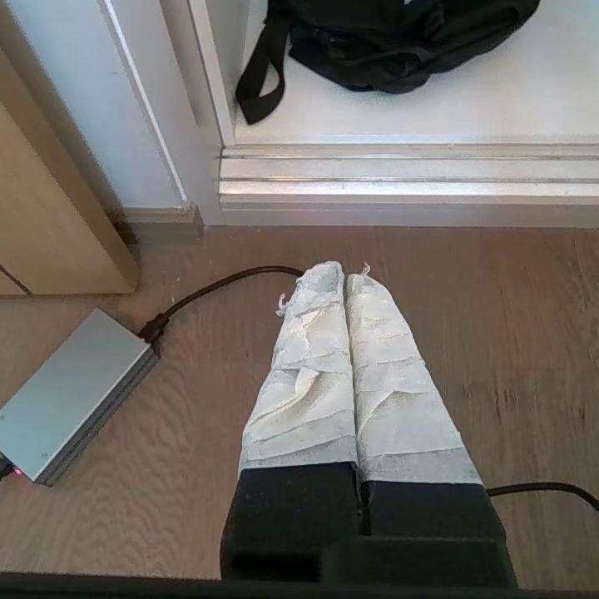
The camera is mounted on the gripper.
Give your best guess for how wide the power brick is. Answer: 113 mm
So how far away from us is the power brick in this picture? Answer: 700 mm
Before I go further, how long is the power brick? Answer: 220 mm
